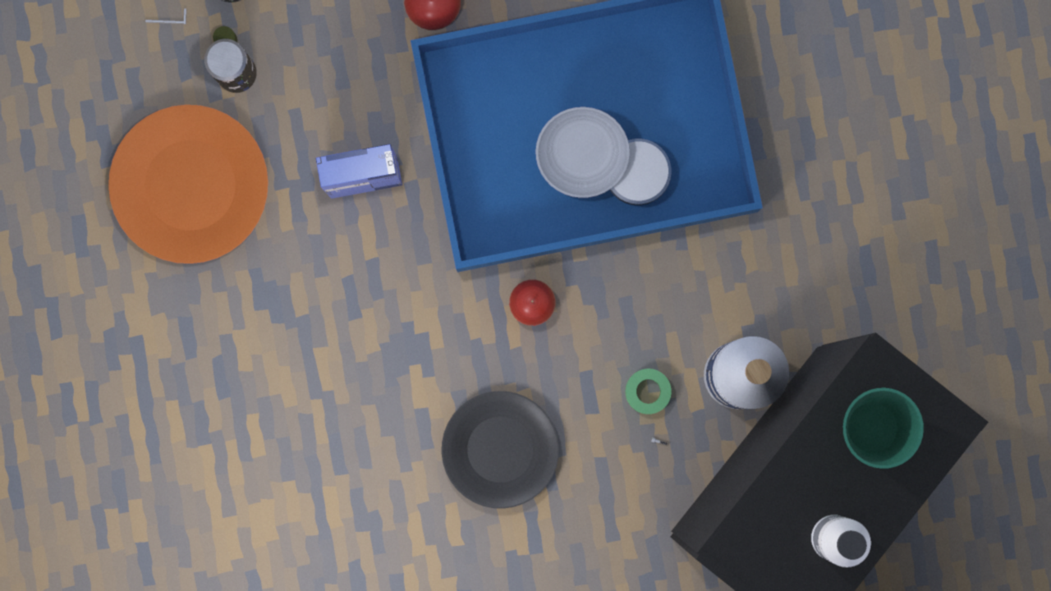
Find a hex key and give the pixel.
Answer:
[170, 21]

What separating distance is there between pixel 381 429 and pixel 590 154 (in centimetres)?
45.0

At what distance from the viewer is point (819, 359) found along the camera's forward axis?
3227mm

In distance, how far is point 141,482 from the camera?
3.377 metres

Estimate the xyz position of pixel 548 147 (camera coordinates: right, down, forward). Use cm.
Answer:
(3.0, -19.1, 334.8)

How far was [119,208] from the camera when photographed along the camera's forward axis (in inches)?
132.84

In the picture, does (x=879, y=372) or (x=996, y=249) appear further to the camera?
(x=996, y=249)

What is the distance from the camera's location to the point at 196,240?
3381 millimetres

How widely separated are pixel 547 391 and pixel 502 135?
1.119ft

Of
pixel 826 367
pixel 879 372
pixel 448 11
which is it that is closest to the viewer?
pixel 879 372

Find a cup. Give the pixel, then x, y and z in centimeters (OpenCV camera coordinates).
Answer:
(883,428), at (39.4, 14.6, 285.6)

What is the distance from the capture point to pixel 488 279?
338.9cm

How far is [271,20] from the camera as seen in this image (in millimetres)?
3404

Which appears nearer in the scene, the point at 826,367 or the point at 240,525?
the point at 826,367

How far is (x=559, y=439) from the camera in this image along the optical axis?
3.379 m

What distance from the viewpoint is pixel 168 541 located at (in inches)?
132.82

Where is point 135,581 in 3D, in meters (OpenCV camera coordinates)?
(-0.506, 0.372, 3.371)

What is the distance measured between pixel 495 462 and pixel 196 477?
0.390m

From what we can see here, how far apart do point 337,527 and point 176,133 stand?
1.823ft
